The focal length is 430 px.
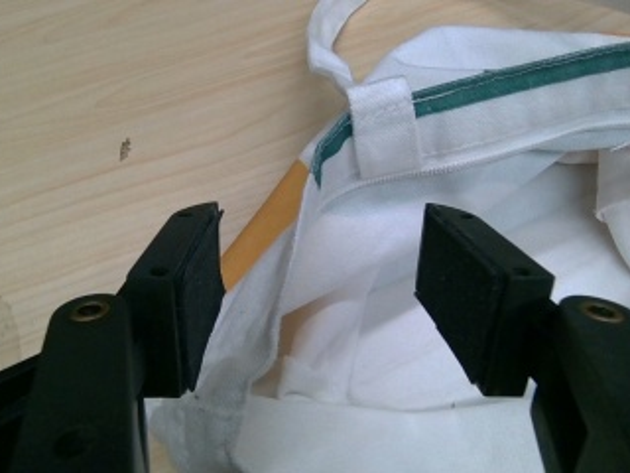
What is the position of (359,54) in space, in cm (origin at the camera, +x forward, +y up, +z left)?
(29.1, 12.4, -3.0)

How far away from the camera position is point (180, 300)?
7.8 cm

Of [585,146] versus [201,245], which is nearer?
[201,245]

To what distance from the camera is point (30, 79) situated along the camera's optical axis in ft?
0.876

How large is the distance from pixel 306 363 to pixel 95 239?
0.452ft

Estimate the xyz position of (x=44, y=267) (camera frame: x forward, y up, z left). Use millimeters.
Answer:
(218, -16, 144)

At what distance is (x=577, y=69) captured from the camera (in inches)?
6.45

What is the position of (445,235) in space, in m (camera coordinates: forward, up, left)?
(0.099, 0.000, -0.030)

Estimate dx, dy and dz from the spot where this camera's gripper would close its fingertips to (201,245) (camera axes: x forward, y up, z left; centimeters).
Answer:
(-2.2, 0.0, 2.8)

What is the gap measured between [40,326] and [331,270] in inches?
5.97

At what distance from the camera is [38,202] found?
0.765 ft

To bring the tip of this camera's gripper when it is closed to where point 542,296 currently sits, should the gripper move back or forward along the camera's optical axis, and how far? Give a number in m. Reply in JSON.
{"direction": "back", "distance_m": 0.032}

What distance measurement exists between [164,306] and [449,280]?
0.202 feet

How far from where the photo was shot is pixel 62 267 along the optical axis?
21.9 cm

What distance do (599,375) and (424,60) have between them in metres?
0.190

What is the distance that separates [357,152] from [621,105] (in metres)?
0.108

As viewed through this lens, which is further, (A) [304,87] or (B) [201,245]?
(A) [304,87]

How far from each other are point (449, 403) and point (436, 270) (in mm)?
123

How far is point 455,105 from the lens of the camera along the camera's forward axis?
0.160m

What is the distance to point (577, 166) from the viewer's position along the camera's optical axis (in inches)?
10.13

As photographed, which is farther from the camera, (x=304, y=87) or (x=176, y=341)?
(x=304, y=87)

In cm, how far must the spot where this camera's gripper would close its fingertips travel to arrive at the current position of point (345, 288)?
7.4

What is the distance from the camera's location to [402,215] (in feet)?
0.594

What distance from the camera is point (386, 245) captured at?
0.179m

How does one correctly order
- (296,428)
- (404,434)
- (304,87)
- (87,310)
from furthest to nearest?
(304,87) → (404,434) → (296,428) → (87,310)

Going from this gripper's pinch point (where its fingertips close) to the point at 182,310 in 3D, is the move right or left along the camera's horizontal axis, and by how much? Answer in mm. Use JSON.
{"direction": "left", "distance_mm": 29}

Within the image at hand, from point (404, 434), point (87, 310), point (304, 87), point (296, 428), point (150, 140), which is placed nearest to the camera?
point (87, 310)
